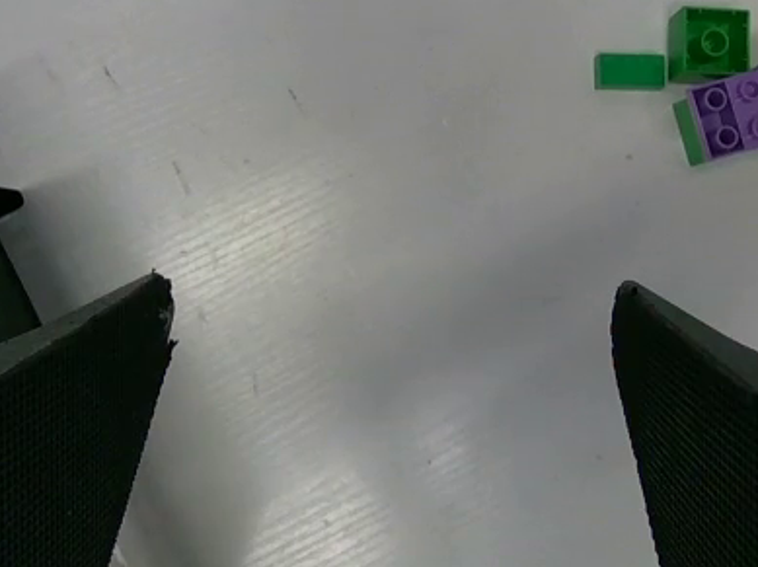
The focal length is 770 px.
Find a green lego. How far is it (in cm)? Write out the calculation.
Pixel: (708, 39)
Opposite edges: (669, 44), (749, 44)
Apparent span = 749 - 669 = 80 px
Actual span ≈ 3.7 cm
Depth = focal length · actual span / apparent span = 770 · 3.7 / 80 = 35.6 cm
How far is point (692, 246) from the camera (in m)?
0.367
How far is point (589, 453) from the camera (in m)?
0.357
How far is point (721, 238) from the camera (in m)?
0.368
